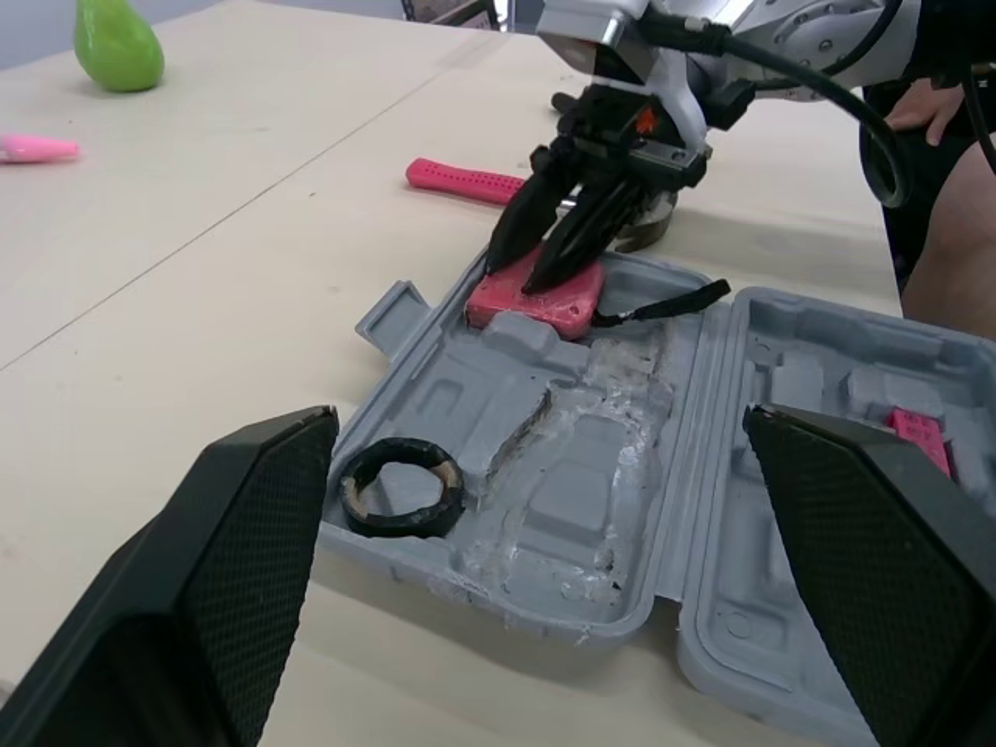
Question: How wide do my fingers need to spread to hold the black tape roll?
[a] 2.0 centimetres [b] 4.1 centimetres [c] 6.0 centimetres [d] 2.9 centimetres
Answer: [b]

Question: What distance is the tool case from the camera at?
[a] 21.8 centimetres [b] 36.4 centimetres
Answer: [a]

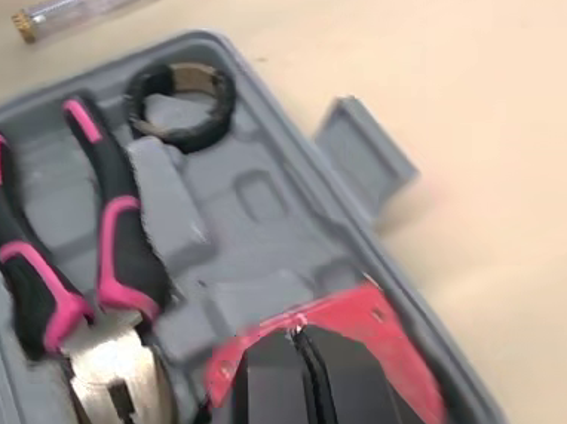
Question: What distance is the black tape roll from the camera at?
[a] 23.9 centimetres [b] 50.0 centimetres
Answer: [a]

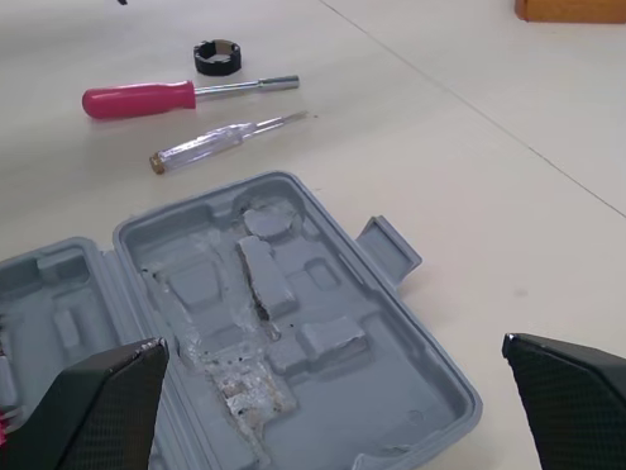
Question: What distance is the black tape roll from the camera at?
[a] 20.2 centimetres [b] 43.9 centimetres
Answer: [b]

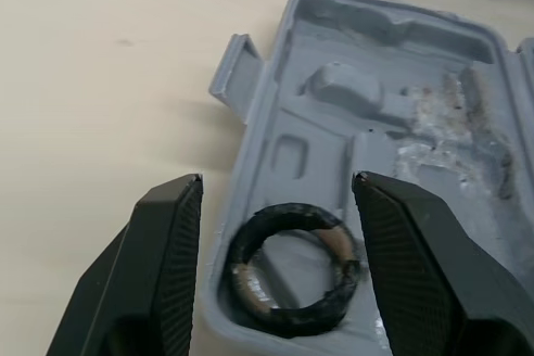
Question: What distance is the black tape roll from the camera at?
[a] 13.0 centimetres [b] 111.6 centimetres [c] 26.6 centimetres [d] 54.5 centimetres
Answer: [a]

